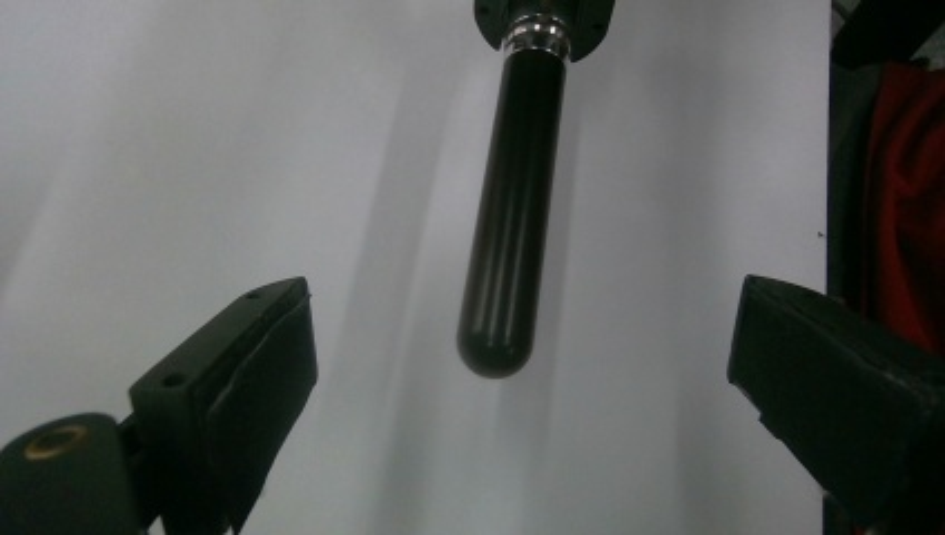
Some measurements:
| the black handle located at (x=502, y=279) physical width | 0.015 m |
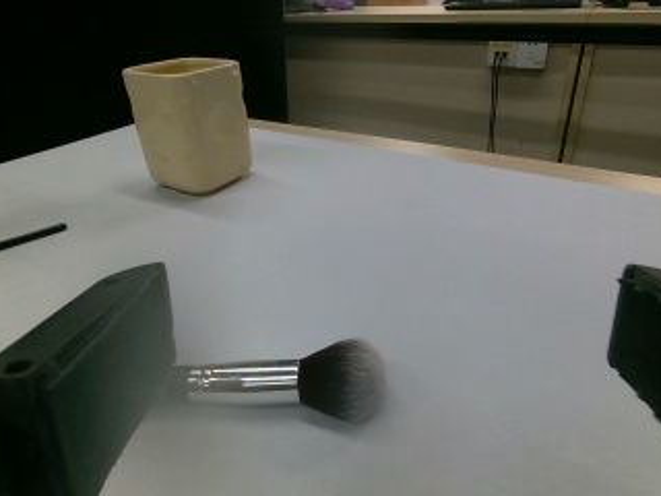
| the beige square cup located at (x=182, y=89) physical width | 0.099 m |
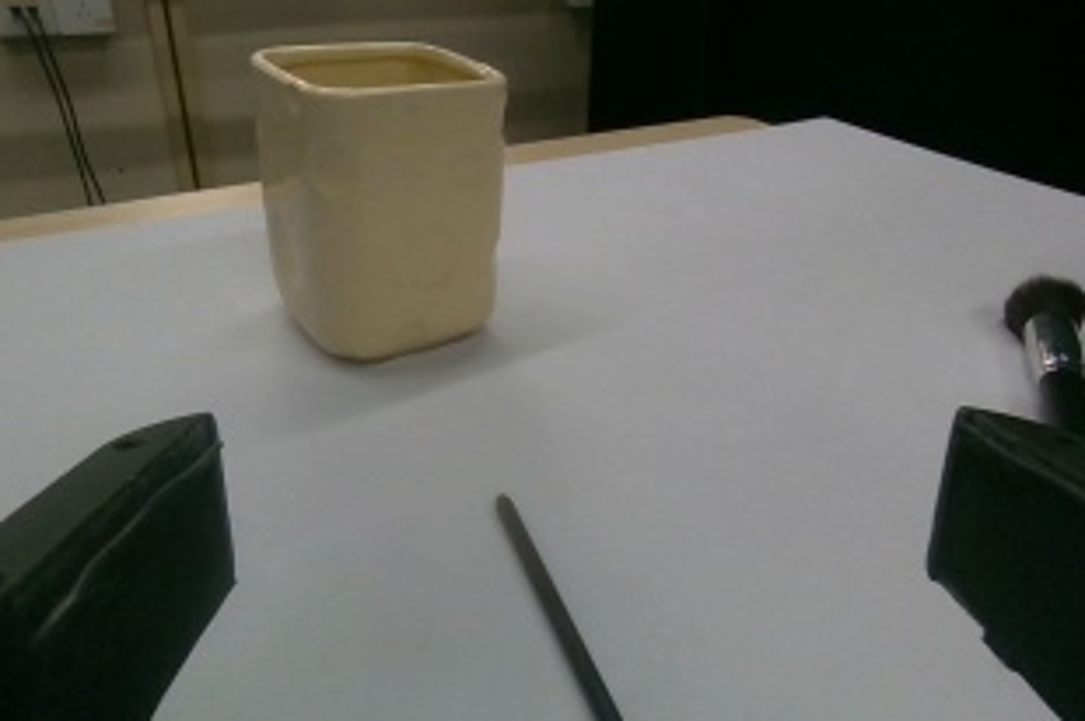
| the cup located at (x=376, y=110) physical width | 0.092 m |
